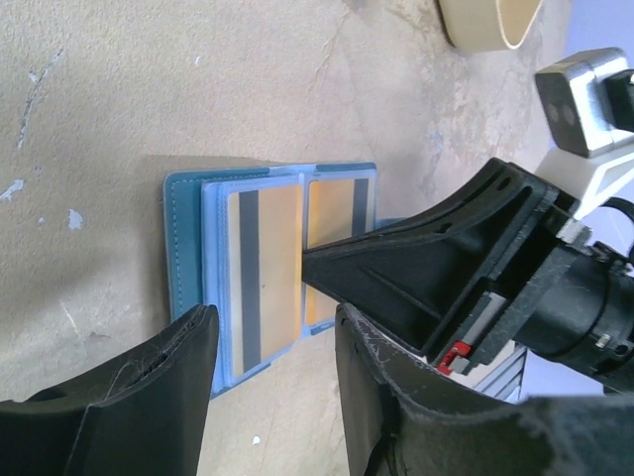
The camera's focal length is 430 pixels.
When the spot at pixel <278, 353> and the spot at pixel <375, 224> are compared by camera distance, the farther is the spot at pixel <375, 224>.
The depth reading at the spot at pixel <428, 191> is 354 millimetres.
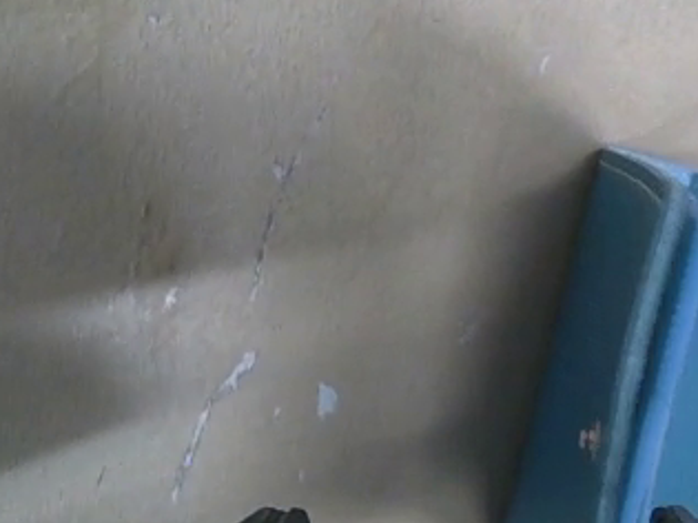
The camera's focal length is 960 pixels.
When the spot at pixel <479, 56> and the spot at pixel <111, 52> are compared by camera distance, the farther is the spot at pixel <479, 56>.
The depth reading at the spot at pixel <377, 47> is 173 millimetres.
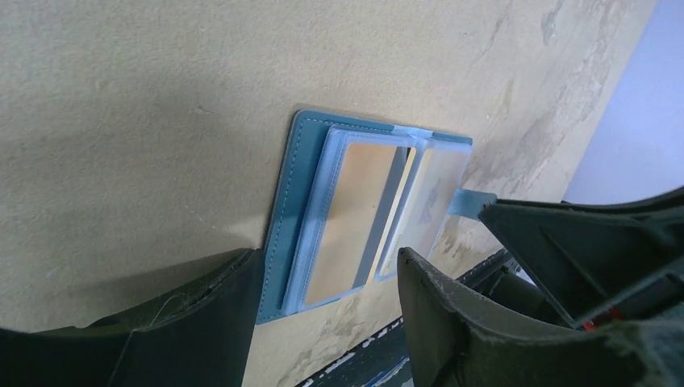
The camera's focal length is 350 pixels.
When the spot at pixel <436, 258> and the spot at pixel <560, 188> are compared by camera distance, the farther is the spot at pixel <560, 188>.
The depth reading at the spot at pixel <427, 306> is 95 millimetres.
